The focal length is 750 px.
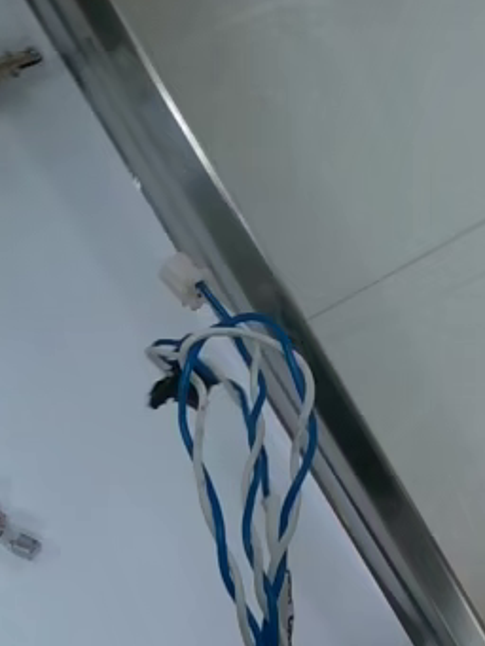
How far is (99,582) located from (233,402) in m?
0.080

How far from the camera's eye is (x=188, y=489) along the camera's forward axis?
0.255m

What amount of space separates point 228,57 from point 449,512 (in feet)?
0.552

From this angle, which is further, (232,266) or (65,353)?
(65,353)

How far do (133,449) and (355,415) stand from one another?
0.263 feet

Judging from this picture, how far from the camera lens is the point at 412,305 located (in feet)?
0.822

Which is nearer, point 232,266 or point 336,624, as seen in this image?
point 232,266

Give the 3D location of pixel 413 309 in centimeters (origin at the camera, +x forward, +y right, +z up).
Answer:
(25.1, 5.8, 0.4)

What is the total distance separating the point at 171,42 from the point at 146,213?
55mm

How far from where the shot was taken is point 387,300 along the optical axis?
0.824 ft

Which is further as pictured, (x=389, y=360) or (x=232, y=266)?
(x=389, y=360)

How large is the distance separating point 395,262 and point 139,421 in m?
0.101

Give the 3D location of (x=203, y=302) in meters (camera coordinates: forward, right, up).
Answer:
(0.249, -0.012, 0.006)

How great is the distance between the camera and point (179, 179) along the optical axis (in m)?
0.228

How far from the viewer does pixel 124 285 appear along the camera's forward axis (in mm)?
255

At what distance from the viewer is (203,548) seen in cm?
25.5

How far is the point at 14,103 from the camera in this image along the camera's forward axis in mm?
255

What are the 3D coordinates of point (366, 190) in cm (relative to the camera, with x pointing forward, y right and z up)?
(25.1, 4.1, 4.3)

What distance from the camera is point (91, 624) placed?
10.14 inches

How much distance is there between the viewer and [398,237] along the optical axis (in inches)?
9.87

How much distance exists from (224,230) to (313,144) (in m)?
0.049
